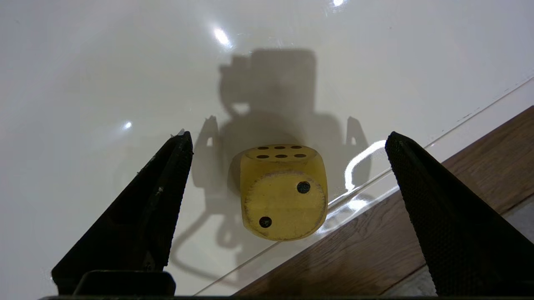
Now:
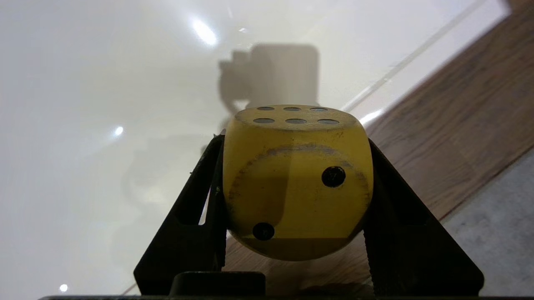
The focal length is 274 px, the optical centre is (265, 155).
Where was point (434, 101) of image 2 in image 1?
hidden
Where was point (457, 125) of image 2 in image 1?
[475, 156]
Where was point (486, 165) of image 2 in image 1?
[501, 198]
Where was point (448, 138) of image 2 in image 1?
[466, 169]
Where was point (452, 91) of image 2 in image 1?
hidden
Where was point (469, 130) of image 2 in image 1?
[487, 163]
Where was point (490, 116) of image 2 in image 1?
[509, 151]
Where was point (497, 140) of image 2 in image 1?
[514, 175]
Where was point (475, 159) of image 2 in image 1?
[491, 191]
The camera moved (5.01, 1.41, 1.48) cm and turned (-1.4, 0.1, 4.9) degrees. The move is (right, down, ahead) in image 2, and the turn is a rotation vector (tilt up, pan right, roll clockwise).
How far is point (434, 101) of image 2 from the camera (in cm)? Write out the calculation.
In image 1: hidden, so can't triangulate
Estimated depth: about 58.9 cm
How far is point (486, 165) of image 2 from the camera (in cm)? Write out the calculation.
In image 1: (501, 198)
Lens distortion: small
With the camera's turn undone = (501, 198) rotated by (1.4, -0.1, -4.9) degrees = (502, 171)
Disparity in x = 502 - 486 = 16 px
Pixels from centre = 502 - 265 = 237 px
Depth = (focal length * move right - pixels from centre * move ahead) / disparity = (274 * 5.01 - 237 * 1.48) / 16 = (1372.74 - 350.76) / 16 = 1021.98 / 16 = 63.9 cm
